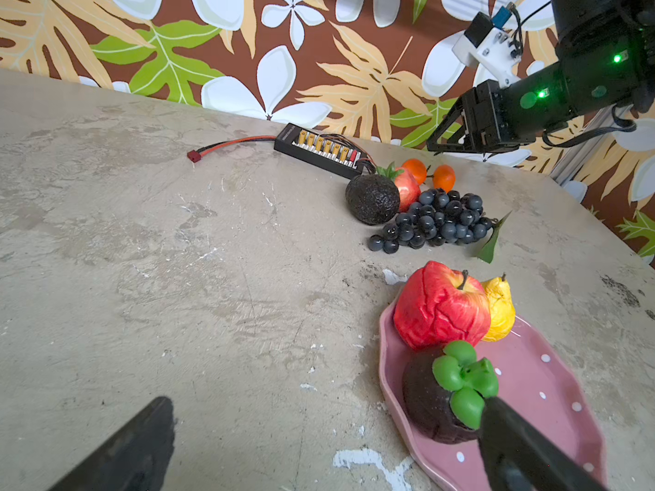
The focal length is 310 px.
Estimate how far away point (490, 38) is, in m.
0.358
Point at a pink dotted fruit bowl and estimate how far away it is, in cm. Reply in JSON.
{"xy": [539, 388], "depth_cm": 28.6}
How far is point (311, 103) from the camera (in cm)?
57.4
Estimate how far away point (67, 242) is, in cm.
26.7
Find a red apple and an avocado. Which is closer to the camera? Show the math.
Red apple: pixel (441, 311), depth ~ 23.7 cm
Avocado: pixel (373, 194), depth ~ 36.6 cm
Compare the depths: 23.7 < 36.6
Closer to the camera: red apple
